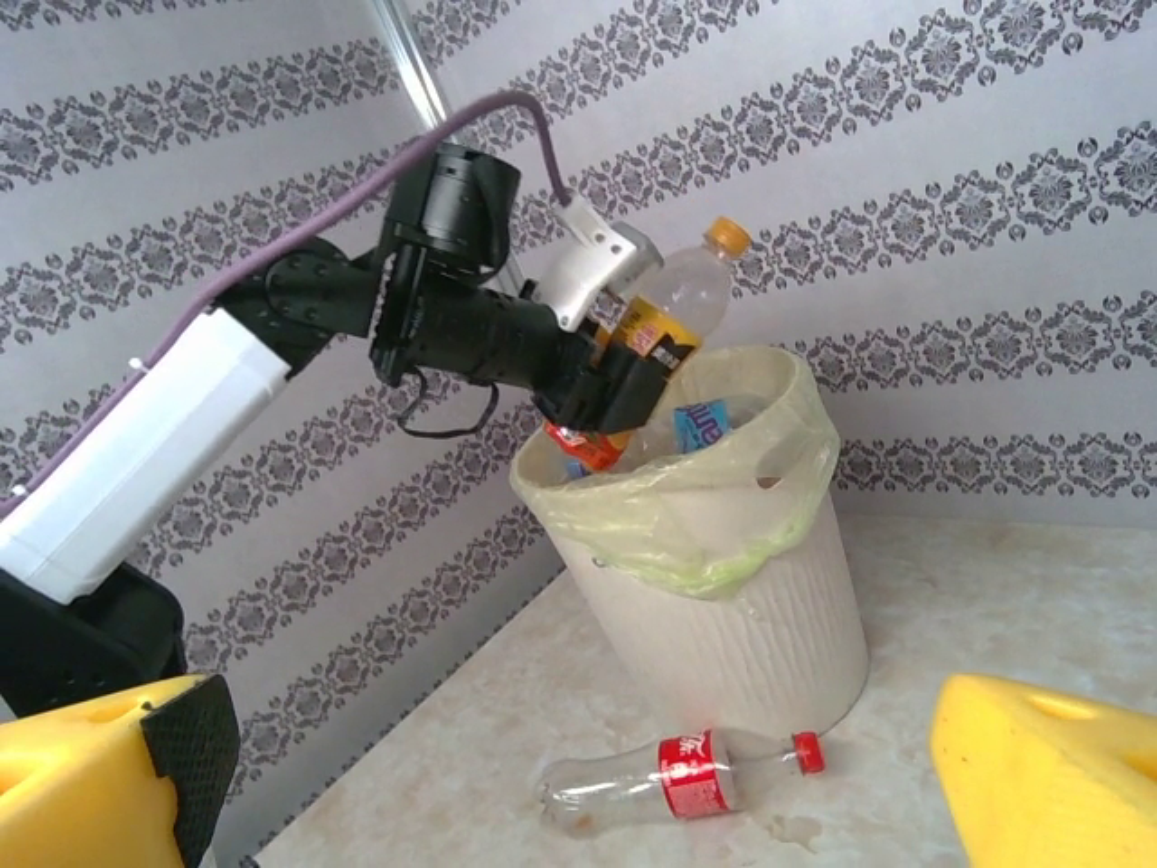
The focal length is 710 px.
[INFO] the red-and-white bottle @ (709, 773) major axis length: 24 cm
